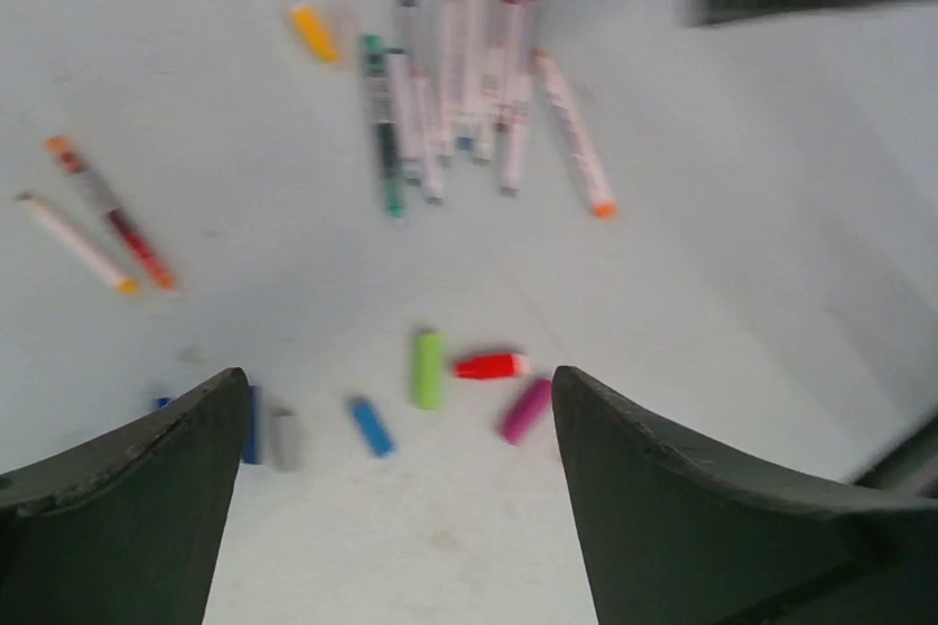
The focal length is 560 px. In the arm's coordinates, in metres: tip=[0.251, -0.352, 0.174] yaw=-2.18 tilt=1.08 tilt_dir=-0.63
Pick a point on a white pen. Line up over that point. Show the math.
White pen: at (427, 188)
Where the gripper would land: (394, 402)
Error right in the image ≈ 0.019 m
Error up in the image ≈ 0.124 m
Image right, in the arm's axes = (cos(yaw), sin(yaw)) = (cos(-2.18), sin(-2.18)) = (-0.572, -0.820)
Image up, in the arm's axes = (-sin(yaw), cos(yaw)) = (0.820, -0.572)
Move = error right × image right + error up × image up = 0.019 × (-0.572, -0.820) + 0.124 × (0.820, -0.572) = (0.091, -0.087) m
New position = tip + move = (0.251, -0.352) + (0.091, -0.087) = (0.342, -0.439) m
Length of the move = √(0.091² + (-0.087)²) = 0.126 m
Lined up before moving (within 0.02 m)? 0.126 ≥ 0.02, so no
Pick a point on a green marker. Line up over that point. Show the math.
Green marker: at (373, 52)
Where the gripper would land: (394, 402)
Error right in the image ≈ -0.013 m
Error up in the image ≈ 0.208 m
Image right, in the arm's axes = (cos(yaw), sin(yaw)) = (cos(-2.18), sin(-2.18)) = (-0.572, -0.820)
Image up, in the arm's axes = (-sin(yaw), cos(yaw)) = (0.820, -0.572)
Move = error right × image right + error up × image up = -0.013 × (-0.572, -0.820) + 0.208 × (0.820, -0.572) = (0.178, -0.108) m
New position = tip + move = (0.251, -0.352) + (0.178, -0.108) = (0.429, -0.460) m
Length of the move = √(0.178² + (-0.108)²) = 0.208 m
Lined up before moving (within 0.02 m)? 0.208 ≥ 0.02, so no
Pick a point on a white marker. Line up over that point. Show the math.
White marker: at (588, 172)
Where the gripper would land: (394, 402)
Error right in the image ≈ 0.113 m
Error up in the image ≈ 0.133 m
Image right, in the arm's axes = (cos(yaw), sin(yaw)) = (cos(-2.18), sin(-2.18)) = (-0.572, -0.820)
Image up, in the arm's axes = (-sin(yaw), cos(yaw)) = (0.820, -0.572)
Move = error right × image right + error up × image up = 0.113 × (-0.572, -0.820) + 0.133 × (0.820, -0.572) = (0.044, -0.169) m
New position = tip + move = (0.251, -0.352) + (0.044, -0.169) = (0.295, -0.521) m
Length of the move = √(0.044² + (-0.169)²) = 0.175 m
Lined up before moving (within 0.02 m)? 0.175 ≥ 0.02, so no
